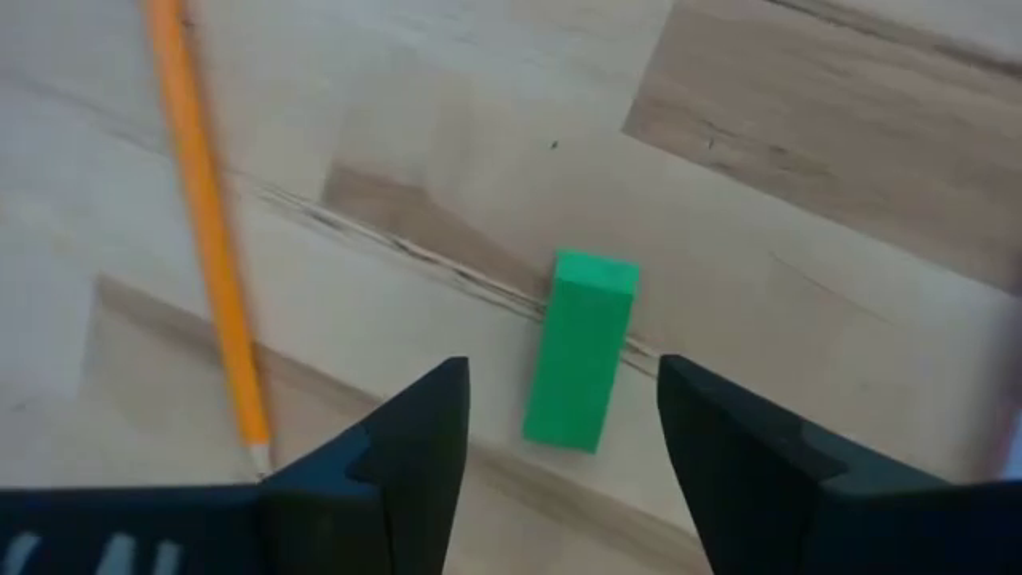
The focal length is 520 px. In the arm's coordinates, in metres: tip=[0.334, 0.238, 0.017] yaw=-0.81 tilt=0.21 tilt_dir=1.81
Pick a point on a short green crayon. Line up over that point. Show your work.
Short green crayon: pixel (578, 371)
Going straight down, the gripper lands at: (577, 344)
Offset right in the image ≈ 0.001 m
Offset up in the image ≈ -0.008 m
Image right, in the arm's axes = (cos(yaw), sin(yaw)) = (cos(-0.81), sin(-0.81)) = (0.689, -0.724)
Image up, in the arm's axes = (-sin(yaw), cos(yaw)) = (0.724, 0.689)
Move = offset right × image right + offset up × image up = 0.001 × (0.689, -0.724) + (-0.008) × (0.724, 0.689) = (-0.005, -0.006) m
Target = tip + move = (0.334, 0.238) + (-0.005, -0.006) = (0.329, 0.232) m
Distance to move = √((-0.005)² + (-0.006)²) = 0.008 m
Lined up before the move (within 0.02 m)? 0.008 < 0.02, so yes
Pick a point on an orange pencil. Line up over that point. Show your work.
Orange pencil: pixel (208, 224)
Going straight down, the gripper lands at: (577, 344)
Offset right in the image ≈ -0.095 m
Offset up in the image ≈ 0.027 m
Image right, in the arm's axes = (cos(yaw), sin(yaw)) = (cos(-0.81), sin(-0.81)) = (0.689, -0.724)
Image up, in the arm's axes = (-sin(yaw), cos(yaw)) = (0.724, 0.689)
Move = offset right × image right + offset up × image up = -0.095 × (0.689, -0.724) + 0.027 × (0.724, 0.689) = (-0.046, 0.087) m
Target = tip + move = (0.334, 0.238) + (-0.046, 0.087) = (0.288, 0.325) m
Distance to move = √((-0.046)² + 0.087²) = 0.098 m
Lined up before the move (within 0.02 m)? 0.098 ≥ 0.02, so no
